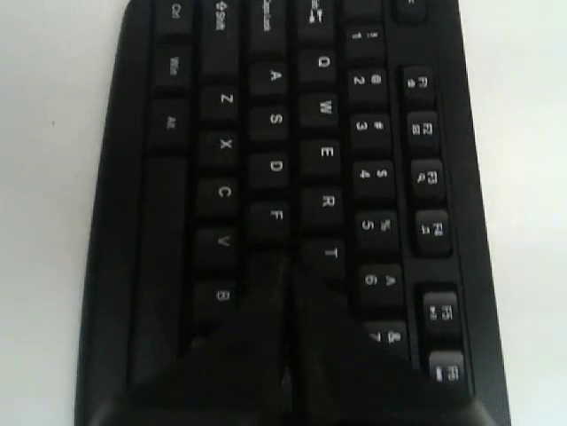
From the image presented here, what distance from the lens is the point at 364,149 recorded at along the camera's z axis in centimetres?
15.7

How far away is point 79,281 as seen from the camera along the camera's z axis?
0.169m

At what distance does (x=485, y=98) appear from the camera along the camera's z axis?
7.15 inches

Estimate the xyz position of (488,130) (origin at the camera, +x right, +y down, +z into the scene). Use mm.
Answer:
(83, -26, 178)

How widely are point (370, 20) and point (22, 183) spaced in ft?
0.505

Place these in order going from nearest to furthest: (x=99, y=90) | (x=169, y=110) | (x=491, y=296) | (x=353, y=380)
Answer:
(x=353, y=380), (x=491, y=296), (x=169, y=110), (x=99, y=90)

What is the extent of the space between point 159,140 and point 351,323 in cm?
10.9

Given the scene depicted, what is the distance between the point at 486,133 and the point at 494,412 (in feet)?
0.336

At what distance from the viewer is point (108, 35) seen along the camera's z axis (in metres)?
0.195

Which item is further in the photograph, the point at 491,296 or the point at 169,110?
the point at 169,110

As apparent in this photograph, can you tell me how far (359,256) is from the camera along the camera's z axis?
14.9 cm

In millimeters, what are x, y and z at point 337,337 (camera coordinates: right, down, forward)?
(10, 25, 77)

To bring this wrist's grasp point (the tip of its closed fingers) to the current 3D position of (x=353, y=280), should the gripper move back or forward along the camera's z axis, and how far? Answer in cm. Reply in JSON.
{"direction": "forward", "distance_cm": 2.7}

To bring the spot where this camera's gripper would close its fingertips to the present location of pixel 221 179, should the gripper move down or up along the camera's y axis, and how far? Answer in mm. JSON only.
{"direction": "up", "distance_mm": 39}

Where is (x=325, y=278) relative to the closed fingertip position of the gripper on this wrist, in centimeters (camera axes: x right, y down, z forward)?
(1.3, -0.6, 2.7)

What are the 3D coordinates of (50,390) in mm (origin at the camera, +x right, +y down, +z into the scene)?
(-85, 71, 160)

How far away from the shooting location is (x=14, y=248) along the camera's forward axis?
0.173 metres

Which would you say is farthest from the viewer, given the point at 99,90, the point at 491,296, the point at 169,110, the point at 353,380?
the point at 99,90

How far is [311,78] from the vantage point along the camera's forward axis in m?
0.165

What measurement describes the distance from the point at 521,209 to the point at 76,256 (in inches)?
6.84

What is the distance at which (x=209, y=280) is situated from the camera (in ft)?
0.493

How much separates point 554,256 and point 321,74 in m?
0.112

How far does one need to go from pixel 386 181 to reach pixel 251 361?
0.327 feet

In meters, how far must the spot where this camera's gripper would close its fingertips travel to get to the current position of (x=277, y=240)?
0.036

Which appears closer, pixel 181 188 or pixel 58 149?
pixel 181 188

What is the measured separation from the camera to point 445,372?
0.137 metres
